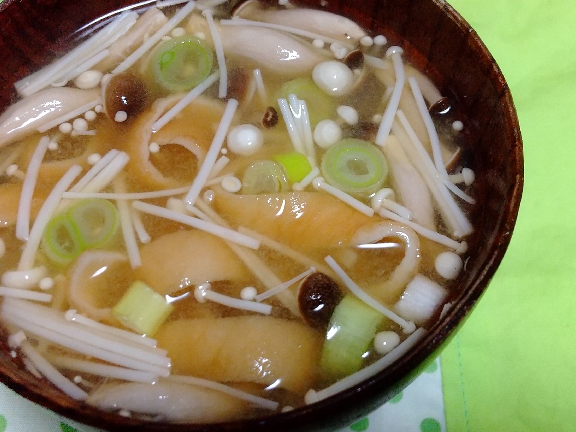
The sliced green onion ring @ column 355, row 167 measures 1.3cm across.
The physical length of the white mushroom stem @ column 142, row 195 comes to roughly 3.3cm.
